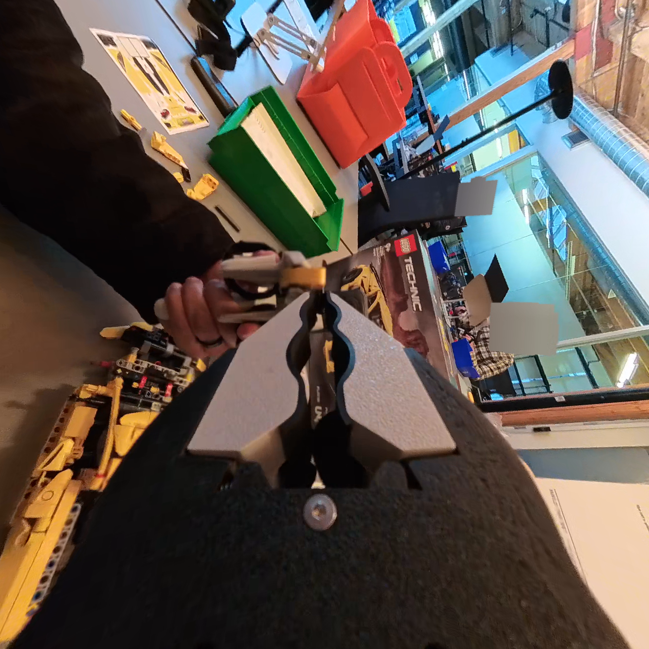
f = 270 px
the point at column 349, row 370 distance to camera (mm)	86
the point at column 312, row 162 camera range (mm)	647
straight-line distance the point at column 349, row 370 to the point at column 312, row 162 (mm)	690
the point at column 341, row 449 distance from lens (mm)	99
